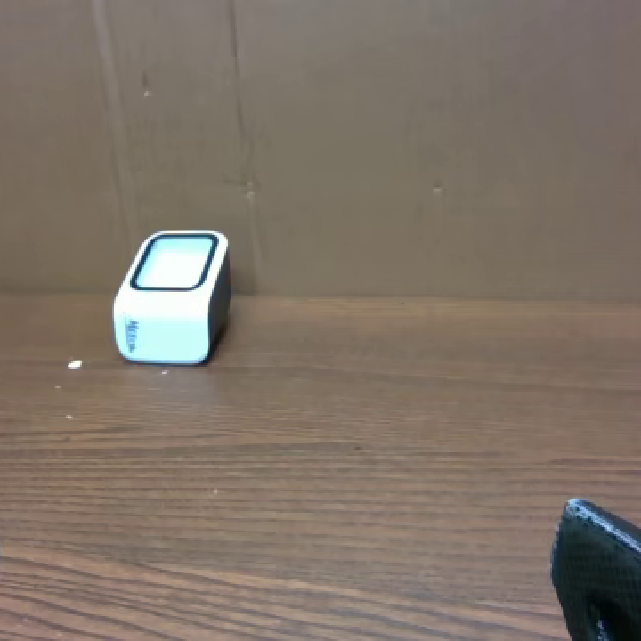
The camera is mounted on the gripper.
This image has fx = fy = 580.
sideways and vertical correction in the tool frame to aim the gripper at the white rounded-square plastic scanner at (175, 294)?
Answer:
0.089 m to the left, then 0.125 m down.
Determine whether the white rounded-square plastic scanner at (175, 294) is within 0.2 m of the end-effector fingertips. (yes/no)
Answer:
No.
